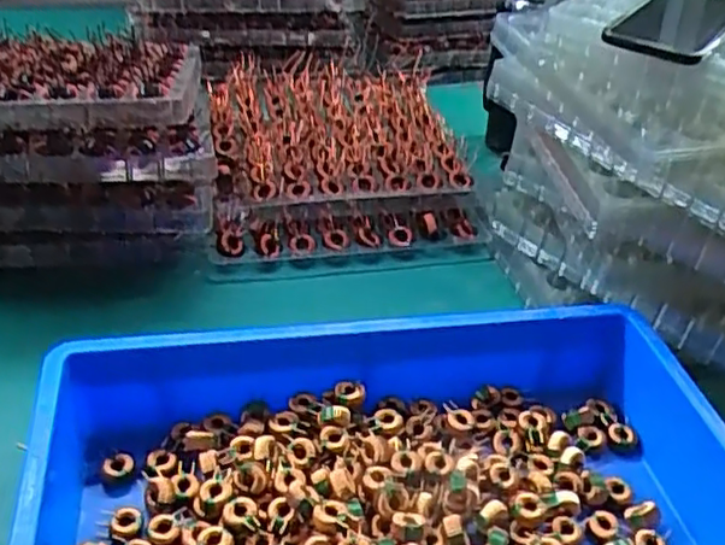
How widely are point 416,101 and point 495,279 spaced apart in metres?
0.256

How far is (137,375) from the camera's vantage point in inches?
20.63

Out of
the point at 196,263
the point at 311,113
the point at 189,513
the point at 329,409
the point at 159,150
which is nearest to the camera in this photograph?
the point at 189,513

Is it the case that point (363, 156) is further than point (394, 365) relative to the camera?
Yes

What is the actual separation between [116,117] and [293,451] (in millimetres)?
289

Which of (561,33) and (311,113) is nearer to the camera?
(561,33)

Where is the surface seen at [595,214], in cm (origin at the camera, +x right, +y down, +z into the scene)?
(17.8, -4.5, 57.3)

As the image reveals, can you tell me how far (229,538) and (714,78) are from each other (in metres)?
0.463

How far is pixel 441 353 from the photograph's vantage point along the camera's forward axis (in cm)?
55.5

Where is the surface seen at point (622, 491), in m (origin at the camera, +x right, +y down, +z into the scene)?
(0.179, 0.151, 0.517)

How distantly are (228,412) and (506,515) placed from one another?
0.206 m

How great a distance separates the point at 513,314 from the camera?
1.854 ft

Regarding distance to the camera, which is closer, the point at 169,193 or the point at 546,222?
the point at 169,193

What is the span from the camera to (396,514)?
18.67 inches

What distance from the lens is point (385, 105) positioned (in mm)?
877

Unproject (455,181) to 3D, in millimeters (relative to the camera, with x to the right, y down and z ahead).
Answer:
(95, -92, 761)

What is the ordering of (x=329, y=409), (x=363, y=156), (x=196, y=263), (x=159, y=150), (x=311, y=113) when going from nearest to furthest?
(x=329, y=409), (x=159, y=150), (x=196, y=263), (x=363, y=156), (x=311, y=113)

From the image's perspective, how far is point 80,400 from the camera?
19.88 inches

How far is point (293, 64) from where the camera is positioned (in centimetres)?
96.5

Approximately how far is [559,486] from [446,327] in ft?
0.439

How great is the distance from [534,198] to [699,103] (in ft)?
0.587

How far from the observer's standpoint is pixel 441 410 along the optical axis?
0.554 metres

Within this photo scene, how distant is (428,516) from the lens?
1.594 feet
